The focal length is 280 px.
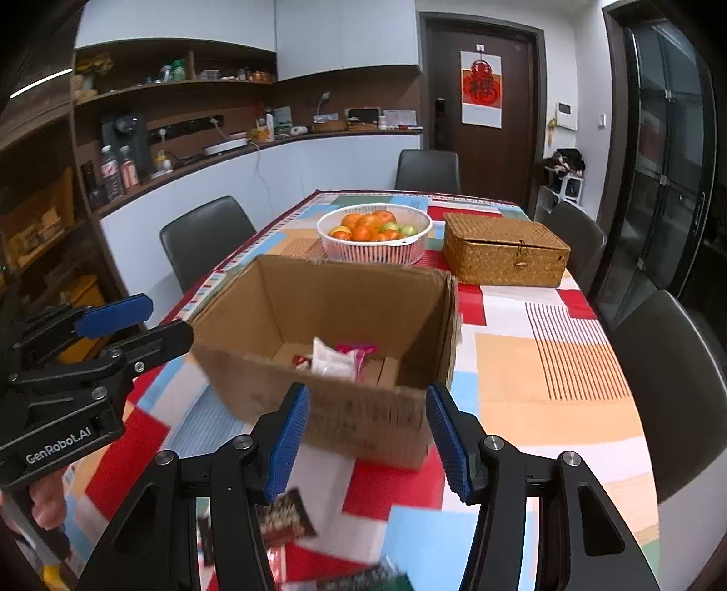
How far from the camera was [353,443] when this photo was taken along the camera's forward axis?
0.777ft

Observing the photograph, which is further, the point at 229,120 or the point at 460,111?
the point at 460,111

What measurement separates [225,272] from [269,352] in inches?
13.08

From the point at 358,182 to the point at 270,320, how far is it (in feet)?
5.863

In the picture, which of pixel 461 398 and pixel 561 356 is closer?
pixel 461 398

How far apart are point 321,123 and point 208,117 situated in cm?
83.3

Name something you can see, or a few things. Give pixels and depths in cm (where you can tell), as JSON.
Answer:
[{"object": "pink packet", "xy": [359, 353], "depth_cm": 33.9}, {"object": "counter", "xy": [545, 364], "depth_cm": 35.1}, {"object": "wicker case", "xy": [505, 248], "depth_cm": 46.5}, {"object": "fruit basket", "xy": [375, 232]}]

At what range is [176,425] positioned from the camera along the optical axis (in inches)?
11.56

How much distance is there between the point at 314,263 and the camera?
300 millimetres

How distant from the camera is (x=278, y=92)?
172.7 cm

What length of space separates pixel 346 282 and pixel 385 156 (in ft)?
5.798

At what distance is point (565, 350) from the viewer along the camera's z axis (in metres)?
0.366

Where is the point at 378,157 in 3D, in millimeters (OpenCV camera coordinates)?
(75, -1083, 1730)

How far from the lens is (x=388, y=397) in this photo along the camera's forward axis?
0.167 metres

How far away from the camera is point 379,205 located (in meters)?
0.709

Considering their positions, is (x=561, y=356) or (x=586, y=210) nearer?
(x=561, y=356)

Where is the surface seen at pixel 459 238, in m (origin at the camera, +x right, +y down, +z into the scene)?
(0.164, -0.134, 0.475)

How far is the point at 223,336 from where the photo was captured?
27.4 cm
